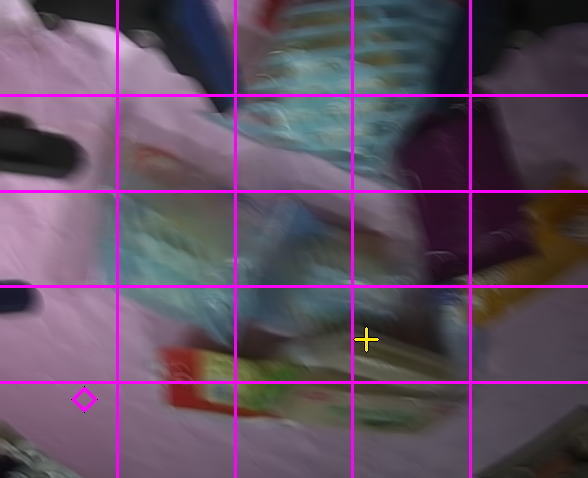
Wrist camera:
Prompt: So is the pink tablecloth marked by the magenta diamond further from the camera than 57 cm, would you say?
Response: no

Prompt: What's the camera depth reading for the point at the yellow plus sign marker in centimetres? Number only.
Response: 14.9

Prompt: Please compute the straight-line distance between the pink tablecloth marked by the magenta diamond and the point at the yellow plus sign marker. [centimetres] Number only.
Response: 26.5

